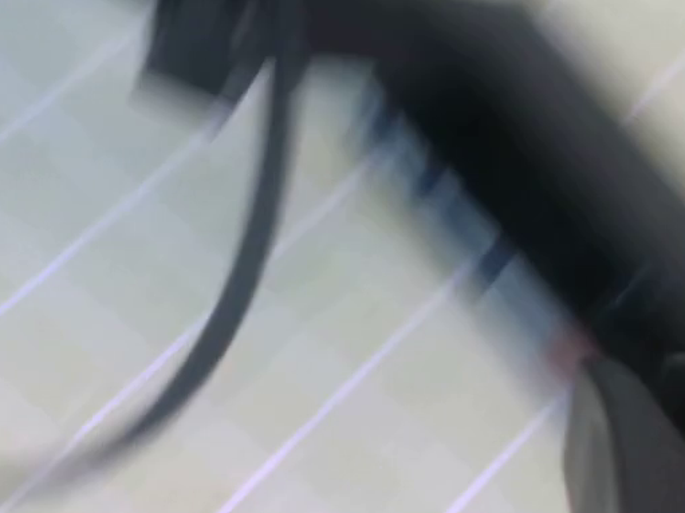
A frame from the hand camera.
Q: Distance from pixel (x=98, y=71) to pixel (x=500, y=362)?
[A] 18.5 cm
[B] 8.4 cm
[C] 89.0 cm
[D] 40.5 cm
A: A
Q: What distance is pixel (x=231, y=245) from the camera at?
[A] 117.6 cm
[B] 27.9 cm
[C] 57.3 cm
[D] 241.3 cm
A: B
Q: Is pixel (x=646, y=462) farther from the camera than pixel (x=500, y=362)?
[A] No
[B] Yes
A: A
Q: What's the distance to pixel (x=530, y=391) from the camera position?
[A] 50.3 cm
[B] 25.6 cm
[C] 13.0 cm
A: B
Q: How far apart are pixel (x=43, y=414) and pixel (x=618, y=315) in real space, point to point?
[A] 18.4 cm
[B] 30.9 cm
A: A
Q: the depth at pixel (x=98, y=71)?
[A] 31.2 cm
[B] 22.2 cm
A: A
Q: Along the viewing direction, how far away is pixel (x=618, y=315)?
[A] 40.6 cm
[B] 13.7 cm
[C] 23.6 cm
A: C
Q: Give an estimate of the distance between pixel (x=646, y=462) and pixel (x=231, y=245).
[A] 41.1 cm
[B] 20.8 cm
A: B
